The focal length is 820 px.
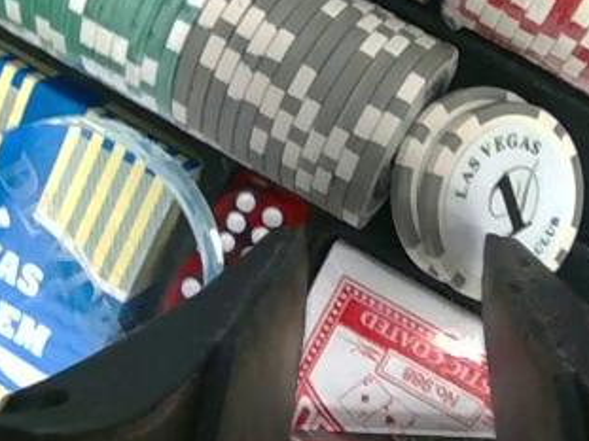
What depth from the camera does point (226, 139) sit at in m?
0.154

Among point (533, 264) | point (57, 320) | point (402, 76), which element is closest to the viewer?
point (533, 264)

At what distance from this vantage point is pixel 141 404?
7.2 centimetres

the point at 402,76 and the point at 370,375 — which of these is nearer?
the point at 402,76

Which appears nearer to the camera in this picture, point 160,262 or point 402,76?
point 402,76

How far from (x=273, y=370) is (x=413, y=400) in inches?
2.82

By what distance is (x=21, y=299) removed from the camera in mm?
189

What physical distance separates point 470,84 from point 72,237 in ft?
0.293

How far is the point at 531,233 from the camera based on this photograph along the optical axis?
14.7 cm

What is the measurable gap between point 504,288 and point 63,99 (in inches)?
4.34

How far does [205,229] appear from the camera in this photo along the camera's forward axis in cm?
17.3

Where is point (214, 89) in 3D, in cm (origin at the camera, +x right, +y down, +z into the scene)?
(-1.4, -2.3, 14.8)

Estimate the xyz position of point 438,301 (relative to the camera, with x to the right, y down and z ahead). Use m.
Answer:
(0.030, 0.017, 0.168)

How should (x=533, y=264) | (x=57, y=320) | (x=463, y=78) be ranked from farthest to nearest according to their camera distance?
1. (x=57, y=320)
2. (x=463, y=78)
3. (x=533, y=264)

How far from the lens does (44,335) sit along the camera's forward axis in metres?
0.190

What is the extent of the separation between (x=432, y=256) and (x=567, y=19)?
49 mm

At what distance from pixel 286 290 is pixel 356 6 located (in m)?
0.057

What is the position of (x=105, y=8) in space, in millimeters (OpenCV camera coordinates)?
(-33, -38, 149)

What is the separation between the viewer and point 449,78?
0.517 ft

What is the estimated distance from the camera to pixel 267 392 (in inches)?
4.26

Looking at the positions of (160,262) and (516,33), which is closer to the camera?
(516,33)

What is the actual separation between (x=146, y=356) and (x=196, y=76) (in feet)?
0.230

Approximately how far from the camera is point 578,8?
125 millimetres
